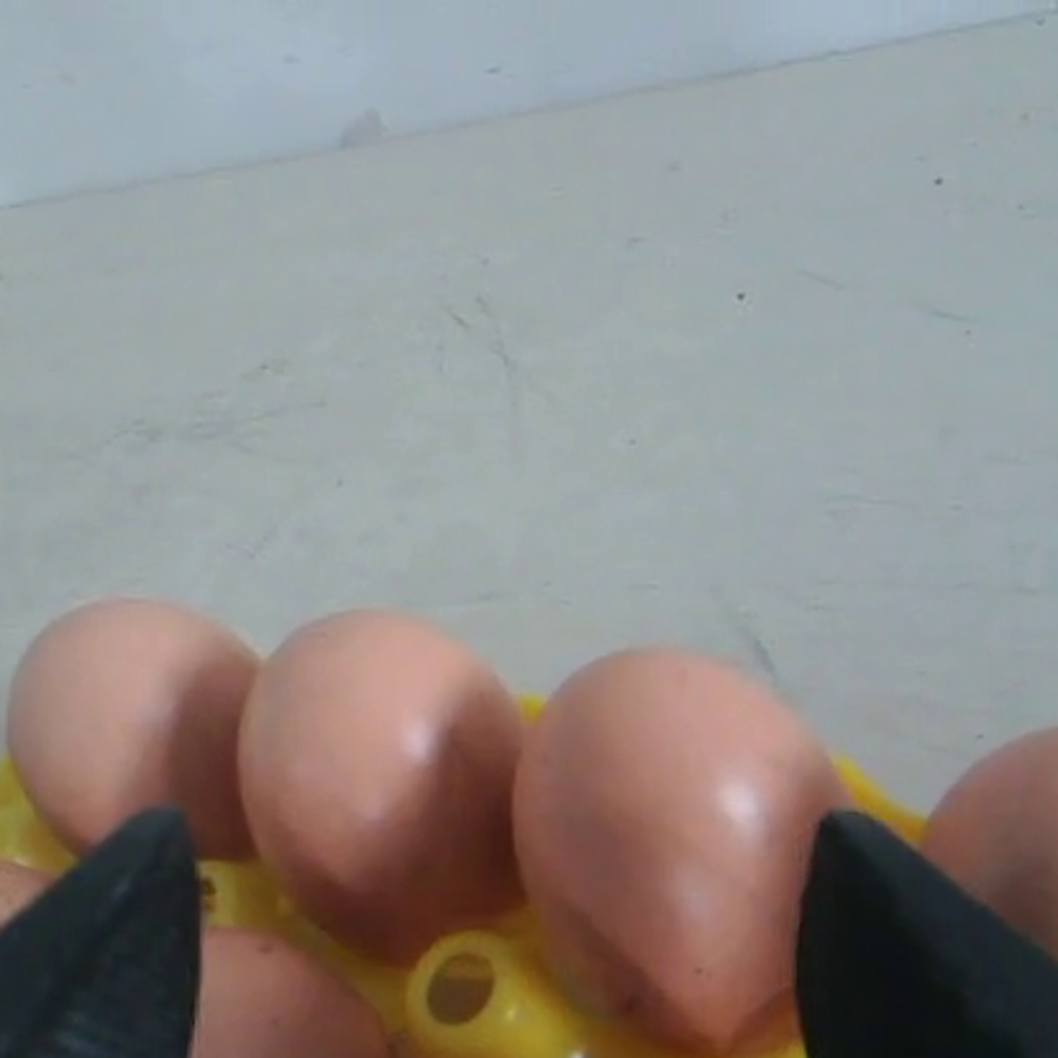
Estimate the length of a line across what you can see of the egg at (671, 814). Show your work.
Physical span ≈ 4.4 cm
Opposite edges: (613, 1015), (716, 661)
Span in the image = √((716 - 613)² + (1015 - 661)²) = 369 px
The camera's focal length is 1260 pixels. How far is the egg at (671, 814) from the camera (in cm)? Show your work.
Distance = focal length × physical span / span in the image = 1260 × 4.4 / 369 = 15.0 cm
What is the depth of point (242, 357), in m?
0.385
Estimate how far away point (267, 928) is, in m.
0.180
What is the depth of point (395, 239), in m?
0.398
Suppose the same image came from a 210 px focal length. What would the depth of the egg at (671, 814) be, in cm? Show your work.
Distance = focal length × physical span / span in the image = 210 × 4.4 / 369 = 2.5 cm
